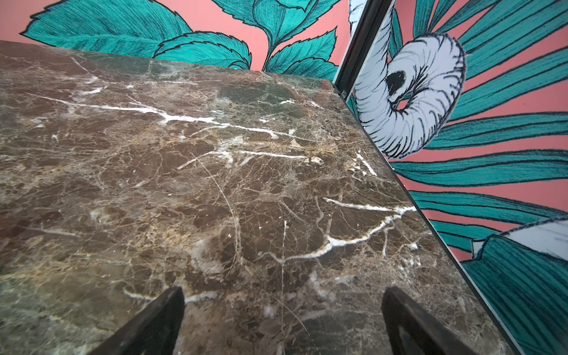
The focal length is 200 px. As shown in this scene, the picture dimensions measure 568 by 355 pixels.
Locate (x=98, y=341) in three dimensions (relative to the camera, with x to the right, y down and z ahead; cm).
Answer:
(-10.9, 8.7, 11.7)

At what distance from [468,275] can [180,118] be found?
40.8 centimetres

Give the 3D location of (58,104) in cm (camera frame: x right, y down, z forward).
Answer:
(-24.7, -8.3, 22.0)

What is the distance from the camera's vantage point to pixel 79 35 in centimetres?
31.2

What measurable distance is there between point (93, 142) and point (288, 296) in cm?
23.4

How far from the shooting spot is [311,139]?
0.910 feet

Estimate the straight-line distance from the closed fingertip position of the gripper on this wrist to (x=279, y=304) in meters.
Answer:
0.06

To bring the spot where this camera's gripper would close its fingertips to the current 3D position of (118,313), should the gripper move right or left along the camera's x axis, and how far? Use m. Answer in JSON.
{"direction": "left", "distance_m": 0.103}

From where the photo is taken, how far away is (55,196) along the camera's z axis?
0.16 metres

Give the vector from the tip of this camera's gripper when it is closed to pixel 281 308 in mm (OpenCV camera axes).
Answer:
(1, 36, 53)

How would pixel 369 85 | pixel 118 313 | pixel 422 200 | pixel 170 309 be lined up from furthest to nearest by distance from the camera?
1. pixel 369 85
2. pixel 422 200
3. pixel 118 313
4. pixel 170 309

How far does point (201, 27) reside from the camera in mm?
339

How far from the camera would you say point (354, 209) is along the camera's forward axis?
0.718ft

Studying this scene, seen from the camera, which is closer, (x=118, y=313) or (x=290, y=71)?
(x=118, y=313)

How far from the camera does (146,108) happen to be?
0.25 m

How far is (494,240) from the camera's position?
227mm

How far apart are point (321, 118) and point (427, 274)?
23.1 centimetres

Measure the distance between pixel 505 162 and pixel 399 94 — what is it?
6.99 inches

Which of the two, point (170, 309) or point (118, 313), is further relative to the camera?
point (118, 313)

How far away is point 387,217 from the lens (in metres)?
0.22

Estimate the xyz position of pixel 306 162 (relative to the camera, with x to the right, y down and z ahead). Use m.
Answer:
(0.031, -0.025, 0.248)

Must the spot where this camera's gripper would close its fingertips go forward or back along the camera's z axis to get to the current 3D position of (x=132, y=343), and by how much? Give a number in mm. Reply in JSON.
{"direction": "back", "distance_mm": 33}

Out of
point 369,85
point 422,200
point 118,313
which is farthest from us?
point 369,85

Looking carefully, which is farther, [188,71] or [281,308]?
[188,71]

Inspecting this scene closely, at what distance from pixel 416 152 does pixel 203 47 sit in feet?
1.31

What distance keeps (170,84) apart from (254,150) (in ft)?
0.55

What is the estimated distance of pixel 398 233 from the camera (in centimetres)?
21.2
